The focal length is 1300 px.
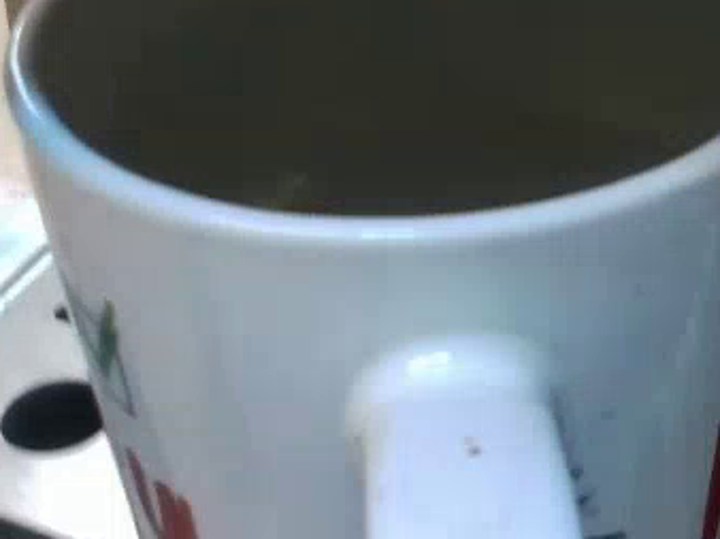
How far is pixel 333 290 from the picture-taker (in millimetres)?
111

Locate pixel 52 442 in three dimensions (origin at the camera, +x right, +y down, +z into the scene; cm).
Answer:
(-5.2, 3.0, 22.6)

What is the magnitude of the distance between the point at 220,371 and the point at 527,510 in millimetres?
36

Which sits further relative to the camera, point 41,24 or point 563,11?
point 563,11

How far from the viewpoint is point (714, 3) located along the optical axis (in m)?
0.152

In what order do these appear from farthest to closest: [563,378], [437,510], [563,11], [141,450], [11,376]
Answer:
[11,376] > [563,11] > [141,450] > [563,378] > [437,510]

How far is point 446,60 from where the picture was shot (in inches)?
6.79

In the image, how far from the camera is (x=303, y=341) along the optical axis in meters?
0.114

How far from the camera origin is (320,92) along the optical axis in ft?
0.569

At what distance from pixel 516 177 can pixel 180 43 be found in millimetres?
46

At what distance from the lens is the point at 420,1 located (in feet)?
0.556

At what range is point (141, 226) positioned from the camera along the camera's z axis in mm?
116

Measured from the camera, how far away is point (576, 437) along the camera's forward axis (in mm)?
123

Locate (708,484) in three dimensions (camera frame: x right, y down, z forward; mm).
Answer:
(39, 24, 142)

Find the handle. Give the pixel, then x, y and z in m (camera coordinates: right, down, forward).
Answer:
(467, 529), at (0.008, 0.019, 0.095)

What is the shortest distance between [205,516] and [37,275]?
0.442 feet

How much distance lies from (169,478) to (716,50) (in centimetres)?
7.9

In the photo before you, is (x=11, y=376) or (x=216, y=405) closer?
(x=216, y=405)
